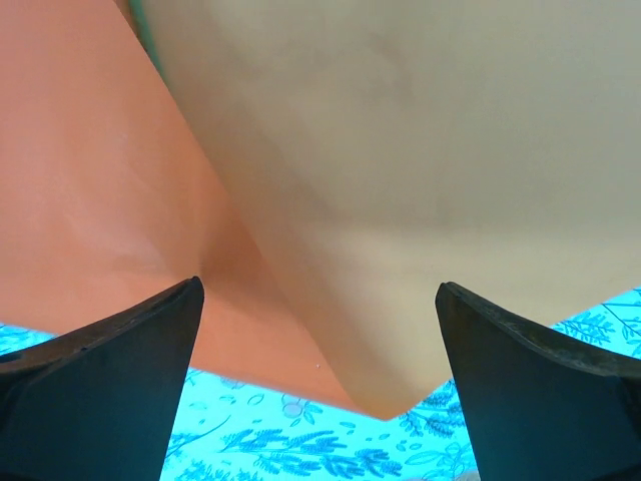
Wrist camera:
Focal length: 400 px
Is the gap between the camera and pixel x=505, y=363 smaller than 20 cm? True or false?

True.

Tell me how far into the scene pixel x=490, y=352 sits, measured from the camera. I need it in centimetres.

The camera is 10.3 cm from pixel x=490, y=352.

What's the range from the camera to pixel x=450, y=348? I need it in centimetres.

Somewhere near 13.6 cm.

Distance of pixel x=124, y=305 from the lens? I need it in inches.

7.3 in or so.

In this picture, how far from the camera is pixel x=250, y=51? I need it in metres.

I'd say 0.148 m.

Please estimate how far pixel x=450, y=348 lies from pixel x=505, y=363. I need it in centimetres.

Just about 4.2 cm.

